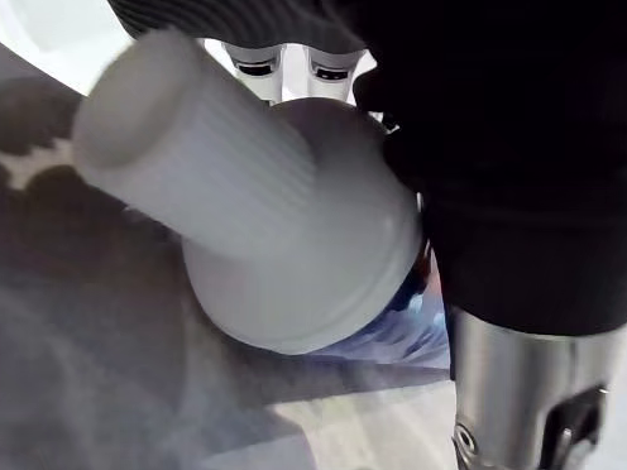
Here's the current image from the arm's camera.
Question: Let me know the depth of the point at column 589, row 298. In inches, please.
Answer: 2.5

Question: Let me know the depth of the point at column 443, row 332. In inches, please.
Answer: 4.3

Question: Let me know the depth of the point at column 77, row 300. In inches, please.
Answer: 2.9

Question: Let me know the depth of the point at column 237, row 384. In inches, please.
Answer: 3.5

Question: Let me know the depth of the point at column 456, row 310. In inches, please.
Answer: 3.0

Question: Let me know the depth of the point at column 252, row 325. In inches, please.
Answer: 2.6

